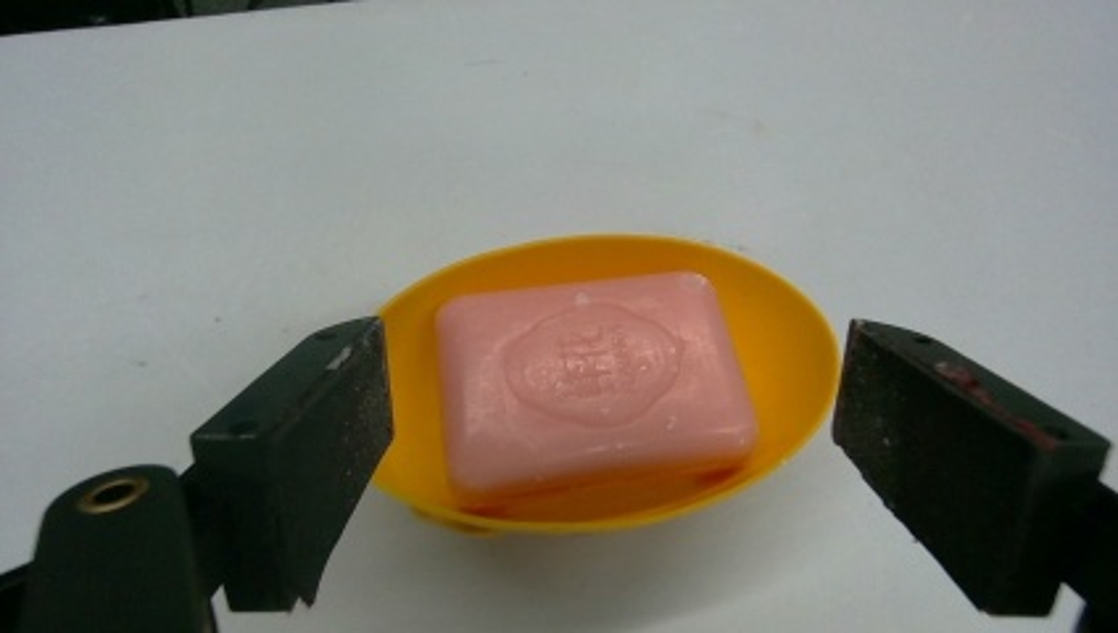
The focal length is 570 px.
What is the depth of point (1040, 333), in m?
0.222
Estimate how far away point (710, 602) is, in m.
0.169
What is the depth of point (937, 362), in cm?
7.8
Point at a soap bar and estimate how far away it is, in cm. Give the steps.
Position in the image: (594, 396)
Edge pixels: (443, 406), (737, 361)
Size in pixels = sqrt((737 - 443)**2 + (406 - 361)**2) = 297 px
Actual size ~ 7.4 cm
Depth = focal length * actual size / size in pixels = 570 * 7.4 / 297 = 14.2 cm
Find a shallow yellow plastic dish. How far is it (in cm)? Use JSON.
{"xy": [787, 346], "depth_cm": 15.8}
